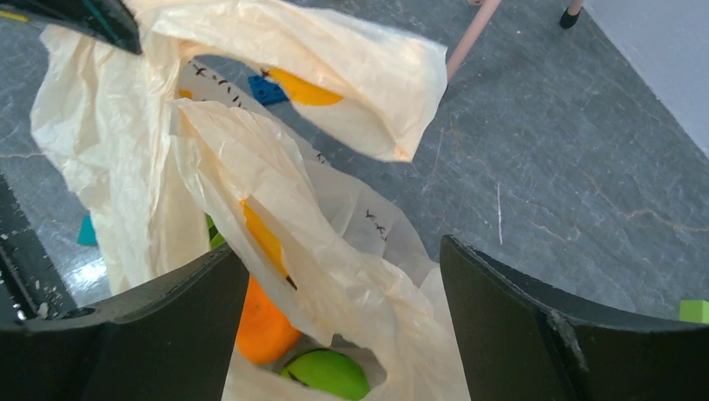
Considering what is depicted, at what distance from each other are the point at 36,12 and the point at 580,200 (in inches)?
19.62

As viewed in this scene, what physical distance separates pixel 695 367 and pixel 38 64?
0.488m

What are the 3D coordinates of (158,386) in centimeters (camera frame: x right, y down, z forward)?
(-4.1, 3.9, 7.7)

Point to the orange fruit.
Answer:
(261, 328)

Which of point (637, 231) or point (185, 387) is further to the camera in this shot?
point (637, 231)

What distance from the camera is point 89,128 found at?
182 millimetres

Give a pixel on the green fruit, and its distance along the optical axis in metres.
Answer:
(329,372), 0.296 metres

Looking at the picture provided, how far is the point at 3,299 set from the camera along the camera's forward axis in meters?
0.298

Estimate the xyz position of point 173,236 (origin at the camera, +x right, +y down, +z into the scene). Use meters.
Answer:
(-0.075, 0.015, 0.154)

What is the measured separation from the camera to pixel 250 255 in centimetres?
13.3

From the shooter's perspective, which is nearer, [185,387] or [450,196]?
[185,387]

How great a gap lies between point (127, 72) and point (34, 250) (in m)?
0.258

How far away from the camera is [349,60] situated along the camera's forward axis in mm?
150

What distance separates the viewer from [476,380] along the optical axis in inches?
4.34

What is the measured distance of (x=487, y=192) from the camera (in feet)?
1.377

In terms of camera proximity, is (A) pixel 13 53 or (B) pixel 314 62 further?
(A) pixel 13 53

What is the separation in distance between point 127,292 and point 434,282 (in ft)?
1.041

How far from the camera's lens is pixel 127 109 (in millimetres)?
159

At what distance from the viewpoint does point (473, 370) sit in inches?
4.43
